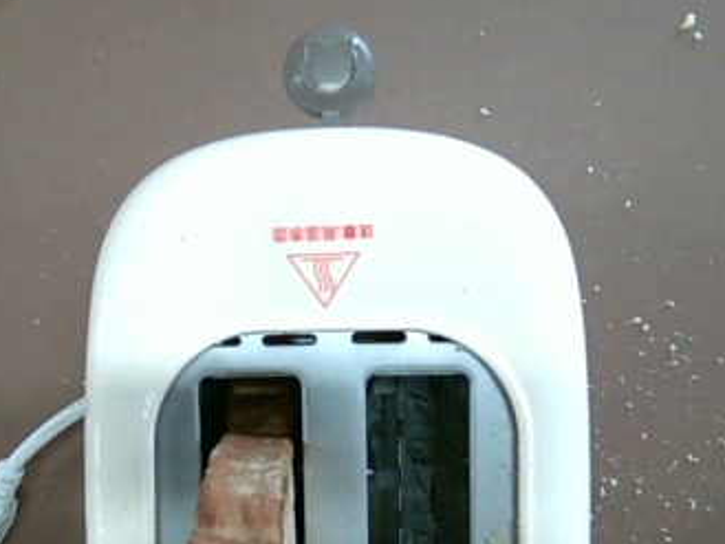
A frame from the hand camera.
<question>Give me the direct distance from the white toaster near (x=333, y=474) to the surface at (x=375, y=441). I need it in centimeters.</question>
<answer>1.4 cm.</answer>
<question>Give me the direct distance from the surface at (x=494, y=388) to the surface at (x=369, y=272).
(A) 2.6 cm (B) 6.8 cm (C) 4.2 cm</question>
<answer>C</answer>
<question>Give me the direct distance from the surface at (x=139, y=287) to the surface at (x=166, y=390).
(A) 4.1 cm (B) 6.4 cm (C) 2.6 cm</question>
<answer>C</answer>
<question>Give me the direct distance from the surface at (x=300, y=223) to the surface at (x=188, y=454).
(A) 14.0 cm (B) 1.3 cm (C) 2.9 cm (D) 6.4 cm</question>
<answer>D</answer>
